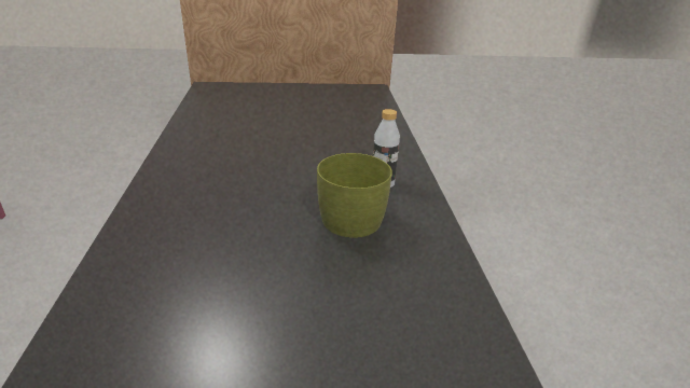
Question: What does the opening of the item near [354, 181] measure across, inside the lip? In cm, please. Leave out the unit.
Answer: 13.5

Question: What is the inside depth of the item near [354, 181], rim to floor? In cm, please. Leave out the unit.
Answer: 10.6

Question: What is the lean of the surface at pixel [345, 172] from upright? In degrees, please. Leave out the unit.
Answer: 3

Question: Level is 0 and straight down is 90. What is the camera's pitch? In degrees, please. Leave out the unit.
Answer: 31

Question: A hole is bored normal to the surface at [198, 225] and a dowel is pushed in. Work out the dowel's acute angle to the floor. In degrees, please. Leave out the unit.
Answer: 90

